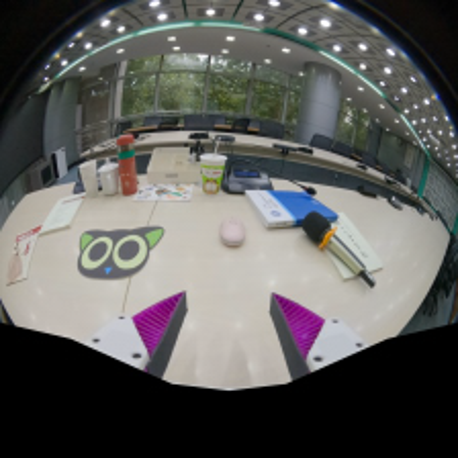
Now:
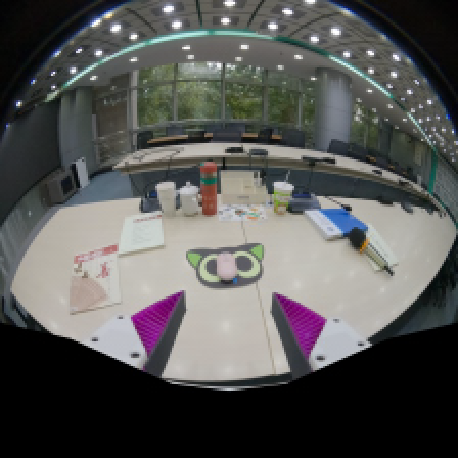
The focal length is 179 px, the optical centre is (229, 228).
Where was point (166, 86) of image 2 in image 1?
[152, 78]
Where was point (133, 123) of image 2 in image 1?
[116, 113]
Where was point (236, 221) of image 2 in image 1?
[150, 201]
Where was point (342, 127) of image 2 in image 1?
[327, 123]
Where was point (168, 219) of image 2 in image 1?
[89, 200]
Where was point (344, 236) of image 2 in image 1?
[297, 224]
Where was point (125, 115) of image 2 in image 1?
[108, 105]
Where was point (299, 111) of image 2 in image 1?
[285, 107]
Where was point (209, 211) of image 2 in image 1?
[127, 190]
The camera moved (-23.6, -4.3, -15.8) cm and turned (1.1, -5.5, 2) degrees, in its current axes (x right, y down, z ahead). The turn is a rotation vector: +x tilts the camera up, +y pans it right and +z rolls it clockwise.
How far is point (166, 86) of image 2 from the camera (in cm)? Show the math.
Same point in image 1: (152, 78)
Lens distortion: too large to triangulate
Depth by eye ≈ 357.3 cm
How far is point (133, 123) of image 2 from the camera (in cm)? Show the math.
Same point in image 1: (116, 113)
Lens distortion: too large to triangulate
Depth by eye ≈ 400.5 cm
